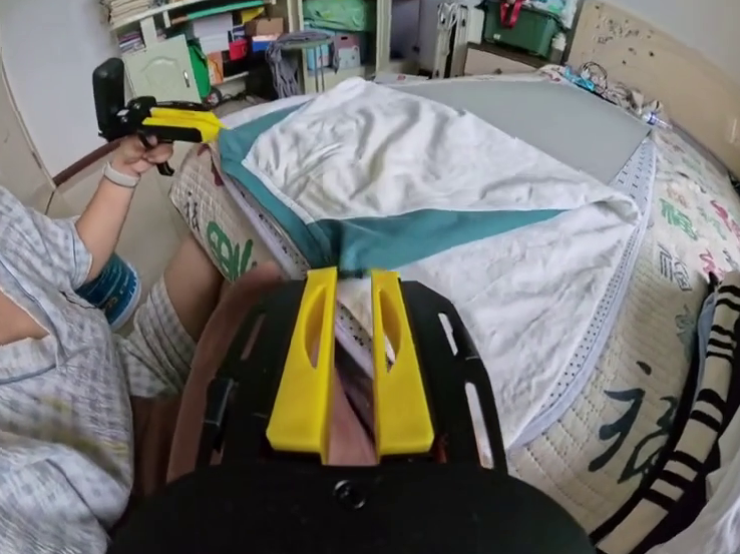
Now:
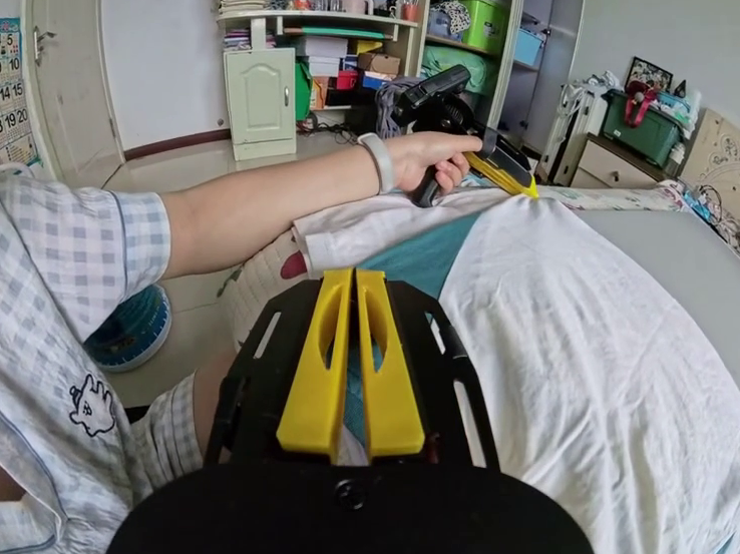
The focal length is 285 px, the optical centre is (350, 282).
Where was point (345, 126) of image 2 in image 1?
[247, 92]
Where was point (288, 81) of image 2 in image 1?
[185, 65]
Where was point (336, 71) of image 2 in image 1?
[227, 44]
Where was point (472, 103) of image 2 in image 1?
[361, 41]
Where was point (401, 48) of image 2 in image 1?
[282, 8]
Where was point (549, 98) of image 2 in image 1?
[431, 19]
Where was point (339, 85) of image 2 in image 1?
[232, 56]
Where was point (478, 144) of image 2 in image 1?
moved
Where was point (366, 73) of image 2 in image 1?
[253, 39]
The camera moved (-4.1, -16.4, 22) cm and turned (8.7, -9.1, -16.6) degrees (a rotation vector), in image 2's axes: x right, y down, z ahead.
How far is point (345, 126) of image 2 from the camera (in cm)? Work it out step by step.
Match in image 1: (247, 92)
Lens distortion: too large to triangulate
Depth ≈ 215.1 cm
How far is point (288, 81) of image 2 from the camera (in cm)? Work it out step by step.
Match in image 1: (185, 65)
Lens distortion: too large to triangulate
Depth ≈ 148.4 cm
